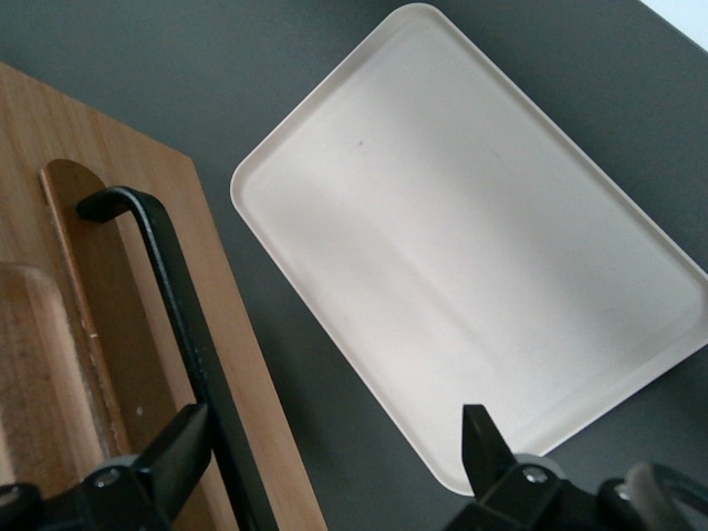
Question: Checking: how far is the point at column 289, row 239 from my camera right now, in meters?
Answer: 0.423 meters

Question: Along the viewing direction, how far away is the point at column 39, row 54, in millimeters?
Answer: 522 millimeters

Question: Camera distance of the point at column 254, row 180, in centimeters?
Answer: 43.6 centimeters

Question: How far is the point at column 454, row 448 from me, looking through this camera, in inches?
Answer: 14.7 inches

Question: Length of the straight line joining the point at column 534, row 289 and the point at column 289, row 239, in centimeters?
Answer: 23.1 centimeters

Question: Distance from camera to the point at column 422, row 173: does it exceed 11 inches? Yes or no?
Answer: yes

